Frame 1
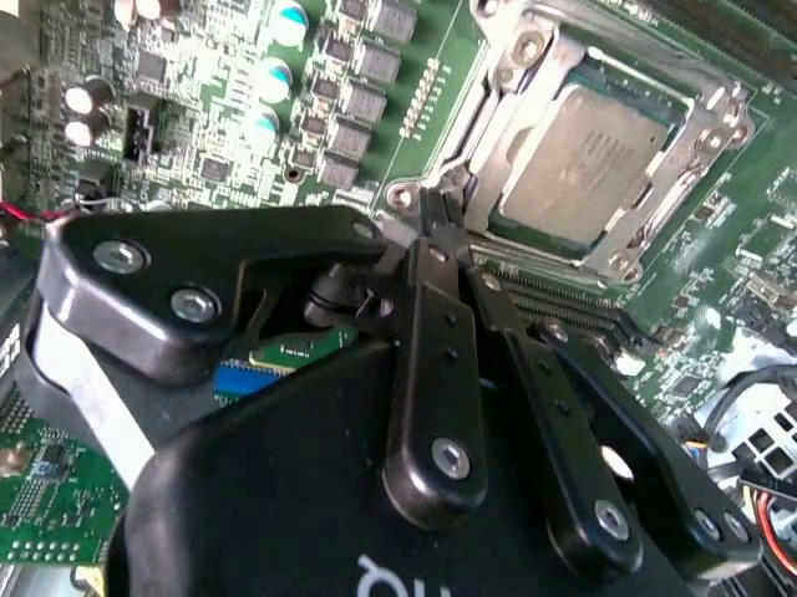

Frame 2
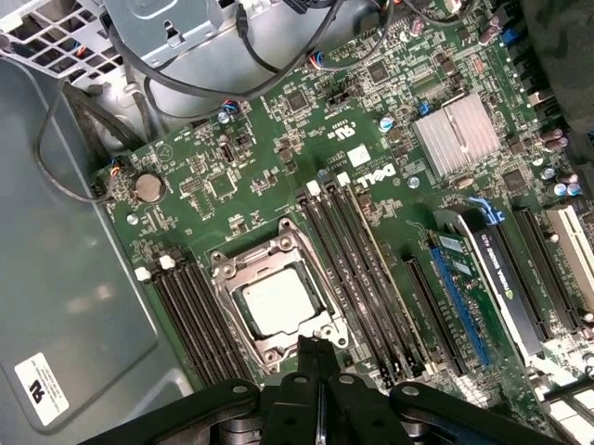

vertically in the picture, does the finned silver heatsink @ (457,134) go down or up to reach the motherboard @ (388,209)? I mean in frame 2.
Down.
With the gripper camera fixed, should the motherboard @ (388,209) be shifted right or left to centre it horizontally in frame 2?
Left.
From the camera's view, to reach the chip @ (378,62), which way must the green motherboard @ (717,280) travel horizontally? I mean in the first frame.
Left.
